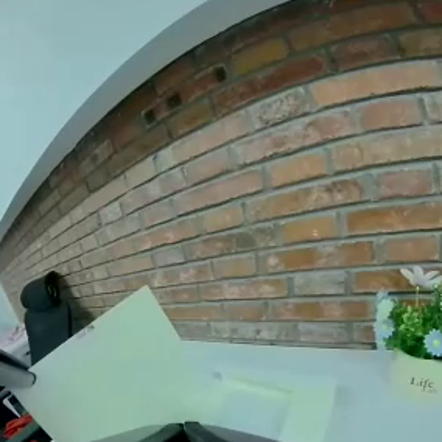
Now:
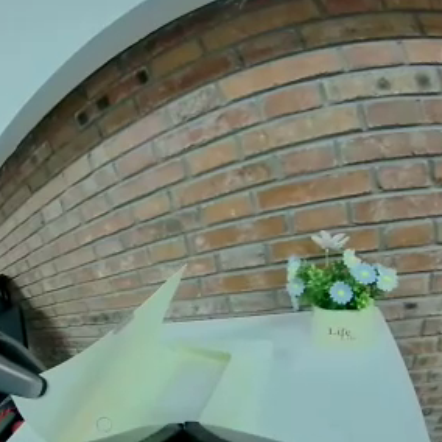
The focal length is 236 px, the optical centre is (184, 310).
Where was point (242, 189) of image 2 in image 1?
[328, 207]
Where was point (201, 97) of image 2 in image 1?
[288, 100]
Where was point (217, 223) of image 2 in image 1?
[295, 243]
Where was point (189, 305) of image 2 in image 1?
[250, 328]
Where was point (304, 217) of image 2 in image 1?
[394, 246]
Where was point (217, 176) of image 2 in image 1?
[301, 191]
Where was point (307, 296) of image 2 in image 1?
[394, 339]
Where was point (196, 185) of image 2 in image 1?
[276, 199]
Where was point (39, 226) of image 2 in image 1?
[95, 227]
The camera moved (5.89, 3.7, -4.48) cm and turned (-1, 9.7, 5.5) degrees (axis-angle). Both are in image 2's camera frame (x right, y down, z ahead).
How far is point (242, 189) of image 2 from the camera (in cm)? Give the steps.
Same point in image 1: (328, 207)
Lens distortion: too large to triangulate
Estimated depth ≈ 46.3 cm
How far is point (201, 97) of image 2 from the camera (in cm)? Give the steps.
Same point in image 1: (288, 100)
Lens distortion: too large to triangulate
Estimated depth ≈ 38.6 cm
